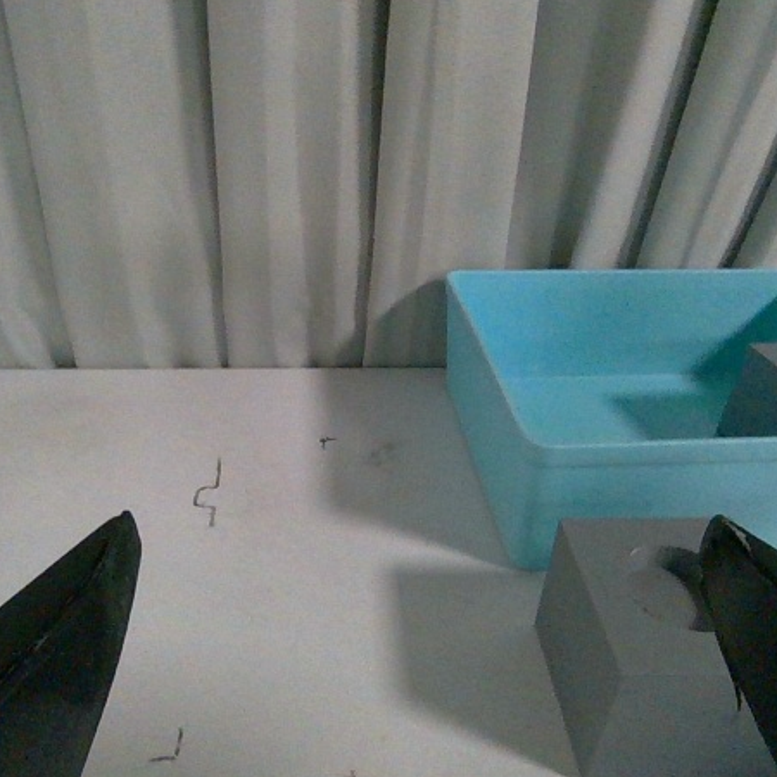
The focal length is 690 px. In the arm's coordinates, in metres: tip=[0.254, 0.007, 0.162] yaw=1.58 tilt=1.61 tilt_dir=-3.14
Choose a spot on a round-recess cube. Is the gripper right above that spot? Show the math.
Round-recess cube: at (646, 662)
Spot straight below the gripper: below the image
Offset right in the image: about 0.119 m
Offset up in the image: about 0.109 m
Image right, in the arm's axes = (cos(yaw), sin(yaw)) = (cos(1.58), sin(1.58)) = (-0.009, 1.000)
Image up, in the arm's axes = (-sin(yaw), cos(yaw)) = (-1.000, -0.009)
Move = offset right * image right + offset up * image up = 0.119 * (-0.009, 1.000) + 0.109 * (-1.000, -0.009) = (-0.110, 0.118) m
New position = tip + move = (0.254, 0.007) + (-0.110, 0.118) = (0.144, 0.125) m
Distance to move = sqrt((-0.110)^2 + 0.118^2) = 0.161 m
Lined up (within 0.02 m)? 0.161 >= 0.02, so no
